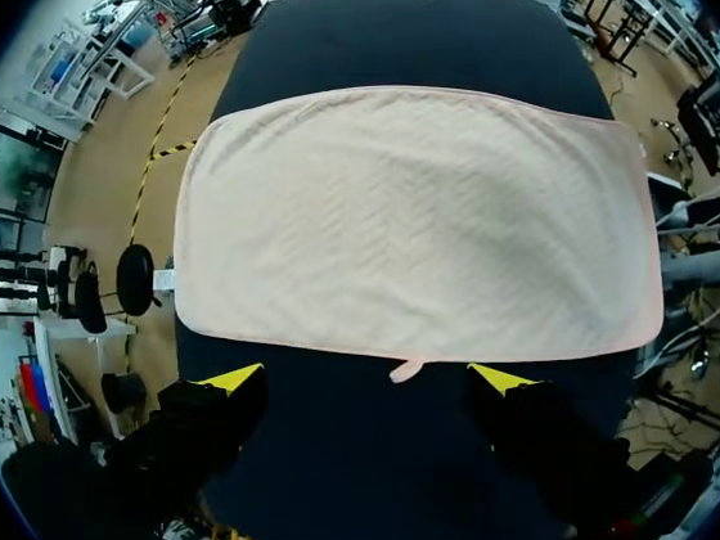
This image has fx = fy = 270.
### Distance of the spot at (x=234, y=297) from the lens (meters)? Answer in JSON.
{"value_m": 0.321}

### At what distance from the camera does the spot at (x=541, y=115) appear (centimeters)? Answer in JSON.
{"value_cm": 26.5}

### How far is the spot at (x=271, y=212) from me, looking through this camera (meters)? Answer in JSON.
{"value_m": 0.322}

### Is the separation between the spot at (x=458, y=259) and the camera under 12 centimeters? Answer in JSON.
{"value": false}

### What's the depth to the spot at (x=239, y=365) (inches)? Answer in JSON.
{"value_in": 12.5}

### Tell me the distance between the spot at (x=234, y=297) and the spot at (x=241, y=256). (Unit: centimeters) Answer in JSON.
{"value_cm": 5.3}

